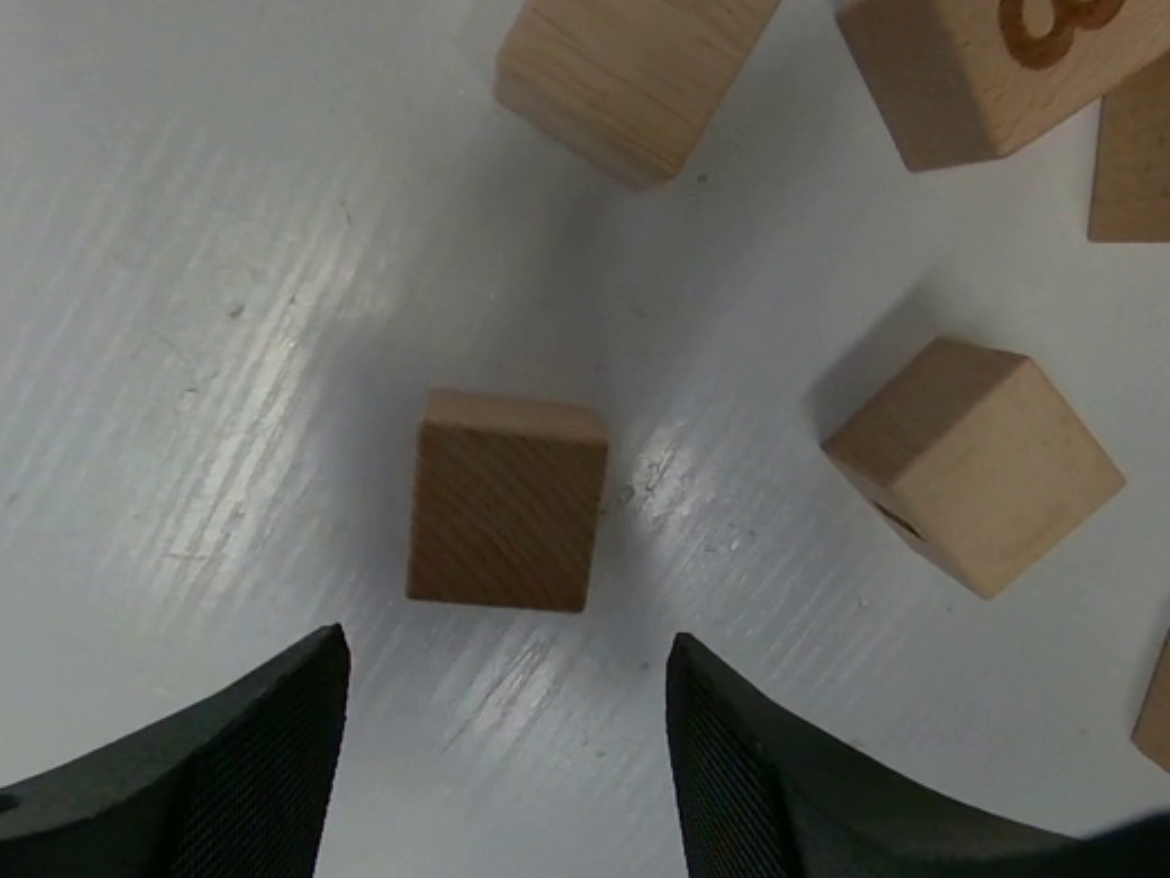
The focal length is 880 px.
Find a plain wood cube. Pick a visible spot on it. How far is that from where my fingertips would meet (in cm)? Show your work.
Where the fingertips would meet: at (501, 646), depth: about 14.9 cm
Plain wood cube: at (977, 462), depth: about 14.0 cm
Forward = object depth - fingertip depth = 14.0 - 14.9 = -0.9 cm
Right of the fingertips: about 7.6 cm
Down from the fingertips: about -3.0 cm
Straight-line distance = sqrt(forward^2 + right^2 + down^2) = sqrt((-0.9)^2 + 7.6^2 + (-3.0)^2) = 8.2 cm
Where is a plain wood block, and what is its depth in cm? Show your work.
Pixel: (507, 469)
Edges: (414, 493), (600, 510)
Size in pixels = sqrt((600 - 414)^2 + (510 - 493)^2) = 187 px
True size: about 2.9 cm
Distance = focal length * true size / size in pixels = 880 * 2.9 / 187 = 13.6 cm
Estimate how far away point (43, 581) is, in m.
0.17
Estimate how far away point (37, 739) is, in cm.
17.8
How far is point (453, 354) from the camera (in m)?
0.16
